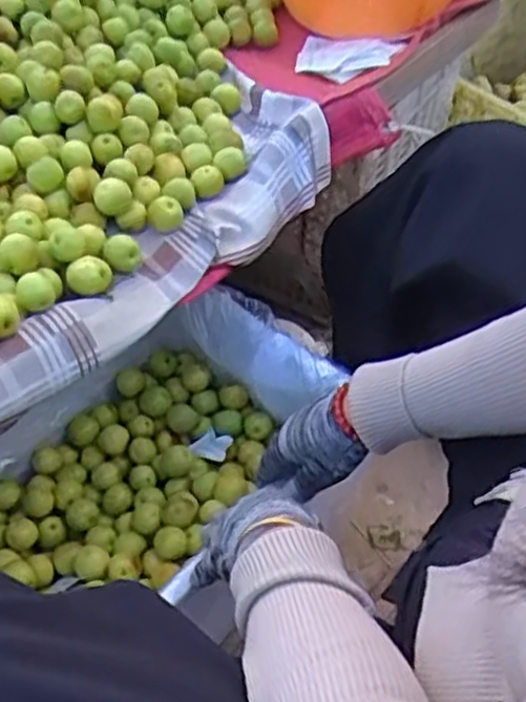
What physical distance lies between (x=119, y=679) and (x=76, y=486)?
0.47 meters

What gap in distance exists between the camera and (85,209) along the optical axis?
0.70 m

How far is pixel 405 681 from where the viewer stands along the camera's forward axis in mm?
353

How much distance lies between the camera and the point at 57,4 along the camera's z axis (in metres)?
0.86

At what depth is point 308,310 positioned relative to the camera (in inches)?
45.99

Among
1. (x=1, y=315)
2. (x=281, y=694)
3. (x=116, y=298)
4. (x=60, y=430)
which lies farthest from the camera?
(x=60, y=430)

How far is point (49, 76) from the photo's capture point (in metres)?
0.79

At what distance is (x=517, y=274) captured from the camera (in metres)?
0.59

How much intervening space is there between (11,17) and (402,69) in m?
0.46

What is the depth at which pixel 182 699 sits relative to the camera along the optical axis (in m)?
0.37

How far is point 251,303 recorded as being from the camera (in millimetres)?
827

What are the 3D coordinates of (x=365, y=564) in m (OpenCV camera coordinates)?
(0.124, 0.257, 0.916)

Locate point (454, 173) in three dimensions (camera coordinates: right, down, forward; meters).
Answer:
(0.151, -0.141, 0.623)

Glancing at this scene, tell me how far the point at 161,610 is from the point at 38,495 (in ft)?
1.29

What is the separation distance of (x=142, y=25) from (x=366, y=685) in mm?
783

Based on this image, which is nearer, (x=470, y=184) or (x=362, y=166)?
(x=470, y=184)

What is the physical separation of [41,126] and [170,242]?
187mm

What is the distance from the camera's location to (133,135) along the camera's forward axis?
0.77m

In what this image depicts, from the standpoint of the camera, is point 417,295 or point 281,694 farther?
point 417,295

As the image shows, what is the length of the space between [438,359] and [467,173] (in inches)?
6.38

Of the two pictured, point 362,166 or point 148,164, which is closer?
point 148,164

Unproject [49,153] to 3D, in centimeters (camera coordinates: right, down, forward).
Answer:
(-21.2, -19.6, 75.0)

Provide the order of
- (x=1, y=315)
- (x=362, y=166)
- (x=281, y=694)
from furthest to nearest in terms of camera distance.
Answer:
(x=362, y=166)
(x=1, y=315)
(x=281, y=694)
